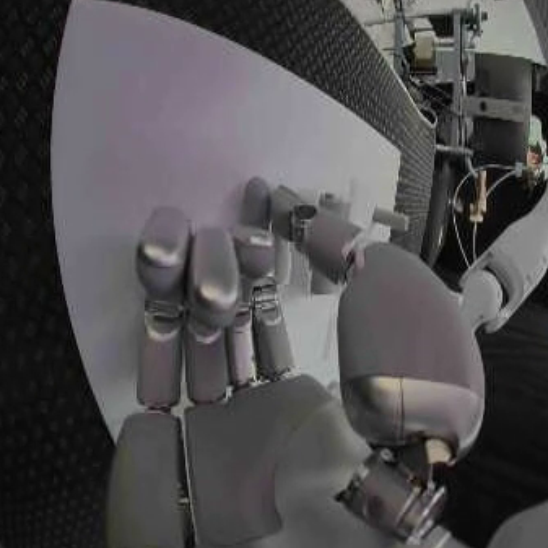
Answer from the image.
Query: I'd like to know the distance between pixel 321,85 and pixel 282,137. Answer in mm. Reply in plain English.
Result: That's roughly 58 mm.
Query: Estimate the distance that separates pixel 207,186 and pixel 300,326. Answer in mm. Reply in plain English.
Result: 136 mm or so.
Query: Quick sanity check: pixel 207,186 more than 200 mm out from the camera? Yes or no?
Result: No
Query: I want the one farther from the camera, pixel 321,85 or pixel 434,202. Reply in plain English.
Result: Pixel 434,202 is further.
Query: Is pixel 282,137 less than 60 mm away from where the picture was taken? Yes or no?
Result: No
Query: Compute the depth of pixel 300,326 in camera coordinates. Answer in mm. Reply in plain English.
Result: Estimated at 206 mm.
